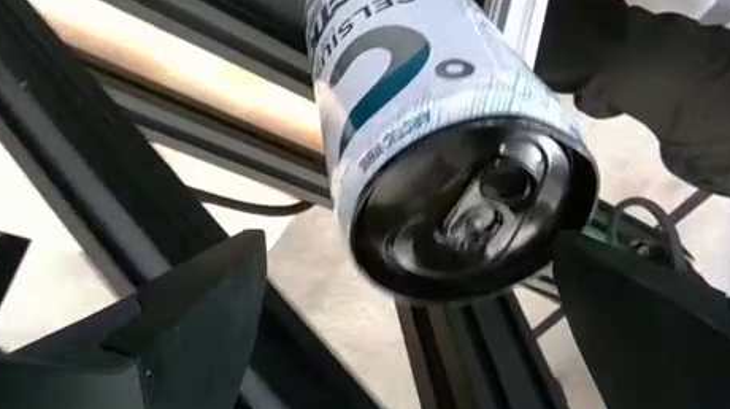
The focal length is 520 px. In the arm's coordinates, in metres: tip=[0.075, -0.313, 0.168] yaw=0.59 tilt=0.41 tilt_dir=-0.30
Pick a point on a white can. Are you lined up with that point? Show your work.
White can: at (429, 140)
Going straight down, the gripper lands at: (405, 241)
Error right in the picture ~ 0.003 m
Error up in the picture ~ 0.026 m
Picture right, in the arm's axes = (cos(yaw), sin(yaw)) = (cos(0.59), sin(0.59)) = (0.831, 0.556)
Picture up, in the arm's axes = (-sin(yaw), cos(yaw)) = (-0.556, 0.831)
Move = error right * picture right + error up * picture up = 0.003 * (0.831, 0.556) + 0.026 * (-0.556, 0.831) = (-0.012, 0.023) m
New position = tip + move = (0.075, -0.313) + (-0.012, 0.023) = (0.063, -0.290) m
Distance to move = sqrt((-0.012)**2 + 0.023**2) = 0.026 m
Lined up (within 0.02 m)? 0.026 >= 0.02, so no
